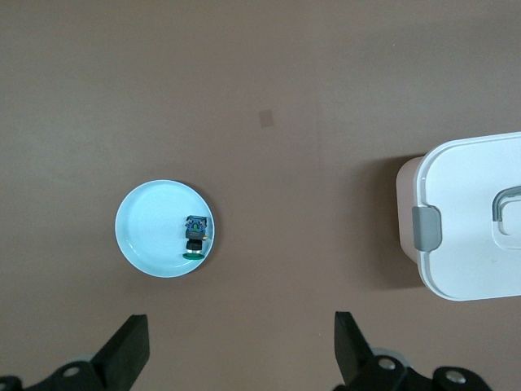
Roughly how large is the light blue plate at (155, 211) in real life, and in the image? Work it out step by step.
Real size ≈ 18.4 cm
Edge pixels: (115, 228), (213, 228)
Size in pixels = 213 - 115 = 98 px
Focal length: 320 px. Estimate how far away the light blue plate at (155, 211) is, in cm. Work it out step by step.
Depth = focal length × real size / size in pixels = 320 × 18.4 / 98 = 60.1 cm
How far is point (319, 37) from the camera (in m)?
0.56
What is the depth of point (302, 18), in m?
0.56
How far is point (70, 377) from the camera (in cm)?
10.0
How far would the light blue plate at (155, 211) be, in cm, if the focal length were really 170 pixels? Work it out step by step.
Depth = focal length × real size / size in pixels = 170 × 18.4 / 98 = 31.9 cm
